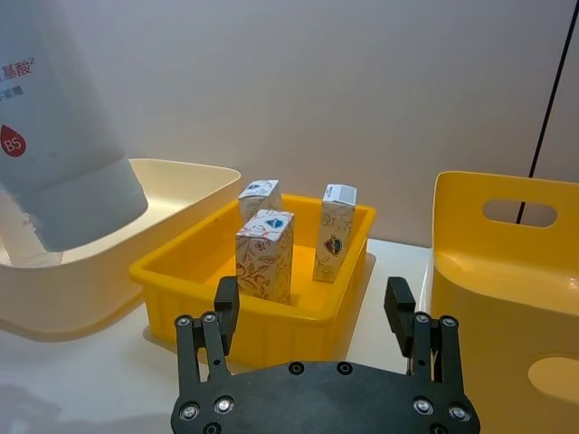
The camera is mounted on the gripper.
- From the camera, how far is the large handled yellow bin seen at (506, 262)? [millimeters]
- 451mm
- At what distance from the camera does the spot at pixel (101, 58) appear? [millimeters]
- 594mm
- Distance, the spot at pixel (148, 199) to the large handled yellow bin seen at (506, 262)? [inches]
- 22.5in
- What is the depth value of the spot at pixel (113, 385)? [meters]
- 0.276m
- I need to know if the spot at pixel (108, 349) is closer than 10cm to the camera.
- no
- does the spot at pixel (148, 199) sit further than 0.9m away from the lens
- no
